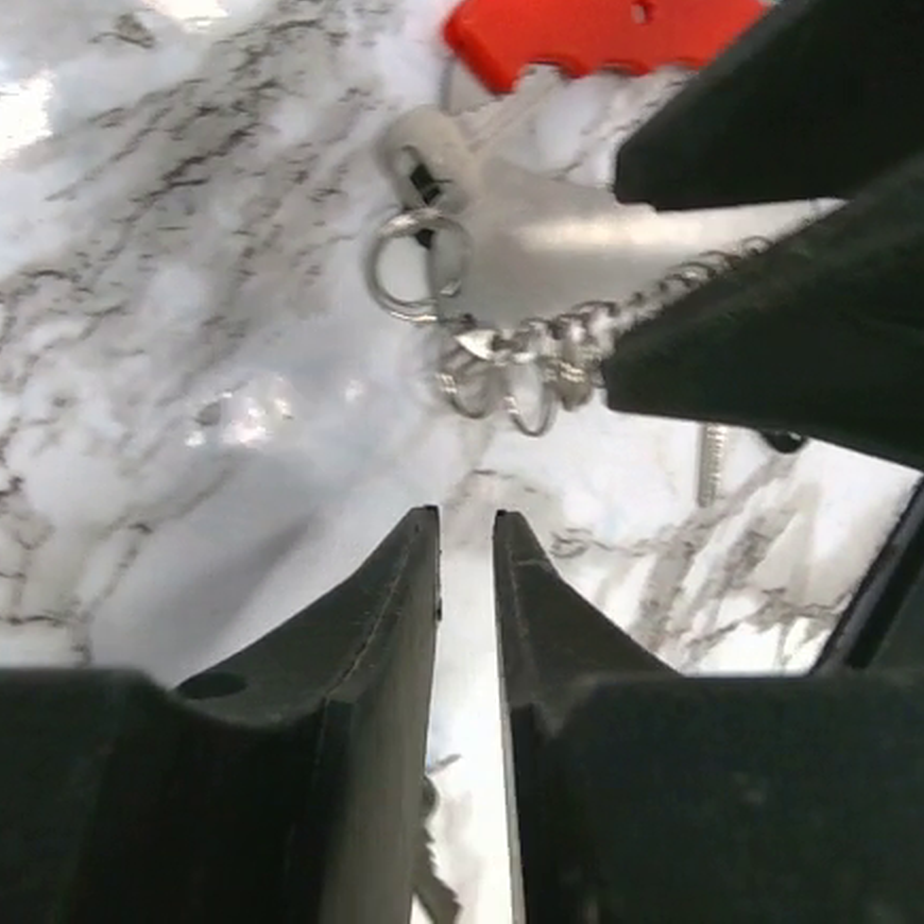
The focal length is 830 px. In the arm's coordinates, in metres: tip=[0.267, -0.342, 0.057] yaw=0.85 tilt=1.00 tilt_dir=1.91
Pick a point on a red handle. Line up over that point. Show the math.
Red handle: pixel (610, 9)
Going straight down, the gripper lands at: (357, 502)
Offset right in the image ≈ 0.065 m
Offset up in the image ≈ 0.118 m
Image right, in the arm's axes = (cos(yaw), sin(yaw)) = (cos(0.85), sin(0.85)) = (0.660, 0.751)
Image up, in the arm's axes = (-sin(yaw), cos(yaw)) = (-0.751, 0.660)
Move = offset right × image right + offset up × image up = 0.065 × (0.660, 0.751) + 0.118 × (-0.751, 0.660) = (-0.046, 0.127) m
New position = tip + move = (0.267, -0.342) + (-0.046, 0.127) = (0.221, -0.215) m
Distance to move = √((-0.046)² + 0.127²) = 0.135 m
Already lined up (within 0.02 m)? 0.135 ≥ 0.02, so no
